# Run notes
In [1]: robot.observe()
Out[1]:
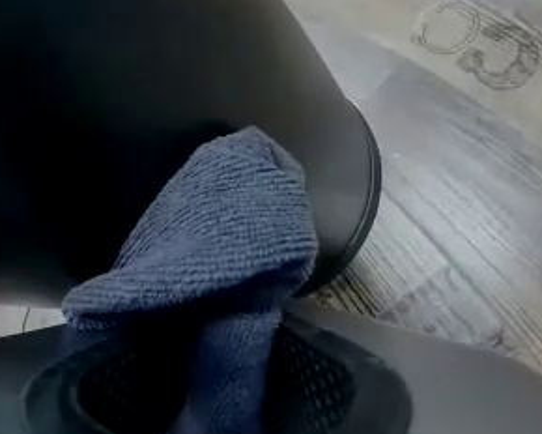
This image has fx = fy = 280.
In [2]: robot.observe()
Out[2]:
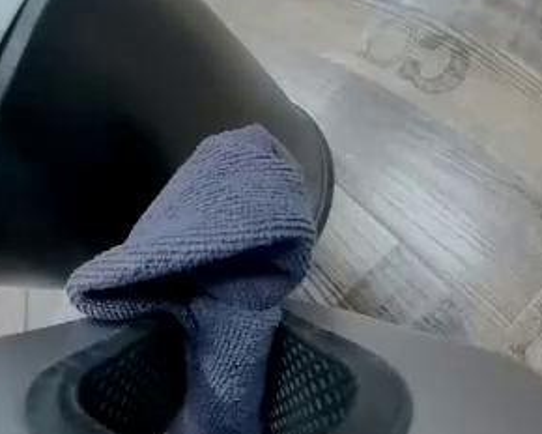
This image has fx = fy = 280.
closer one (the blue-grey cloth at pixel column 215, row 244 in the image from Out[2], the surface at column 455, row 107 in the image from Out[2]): the blue-grey cloth at pixel column 215, row 244 in the image from Out[2]
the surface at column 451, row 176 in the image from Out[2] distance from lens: 8.8 inches
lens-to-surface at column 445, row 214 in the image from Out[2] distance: 8.8 inches
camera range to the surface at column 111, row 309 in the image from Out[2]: 3.1 inches
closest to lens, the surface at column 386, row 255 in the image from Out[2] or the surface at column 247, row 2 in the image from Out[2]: the surface at column 386, row 255 in the image from Out[2]
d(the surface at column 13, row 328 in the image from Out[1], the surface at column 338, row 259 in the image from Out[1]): 25.6 inches
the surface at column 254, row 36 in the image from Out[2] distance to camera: 13.3 inches
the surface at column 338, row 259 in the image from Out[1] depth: 8.8 inches
